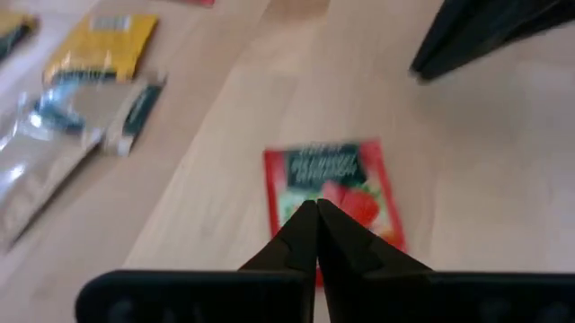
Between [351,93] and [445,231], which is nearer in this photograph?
[445,231]

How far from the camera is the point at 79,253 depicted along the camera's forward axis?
5.55 inches

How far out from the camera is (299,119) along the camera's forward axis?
17.9 centimetres

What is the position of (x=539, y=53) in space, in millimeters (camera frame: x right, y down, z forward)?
(176, -78, 203)

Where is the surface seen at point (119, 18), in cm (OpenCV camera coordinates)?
(-13.1, -11.2, 22.2)

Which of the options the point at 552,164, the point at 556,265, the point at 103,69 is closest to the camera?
the point at 556,265

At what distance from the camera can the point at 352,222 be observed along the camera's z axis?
0.275ft

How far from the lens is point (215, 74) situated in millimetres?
199

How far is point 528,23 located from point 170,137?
7.63 inches

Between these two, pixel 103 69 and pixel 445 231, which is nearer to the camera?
pixel 445 231

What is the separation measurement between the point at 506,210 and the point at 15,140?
27.1 centimetres

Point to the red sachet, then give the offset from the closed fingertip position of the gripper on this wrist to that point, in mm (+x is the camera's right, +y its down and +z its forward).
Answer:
[346,175], offset (20, -13, 46)

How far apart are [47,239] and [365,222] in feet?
0.52

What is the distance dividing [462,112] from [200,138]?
161mm

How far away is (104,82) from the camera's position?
188 mm

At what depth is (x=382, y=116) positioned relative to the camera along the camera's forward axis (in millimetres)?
179

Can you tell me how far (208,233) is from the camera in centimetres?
14.5

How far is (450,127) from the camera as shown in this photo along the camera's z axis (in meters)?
0.17
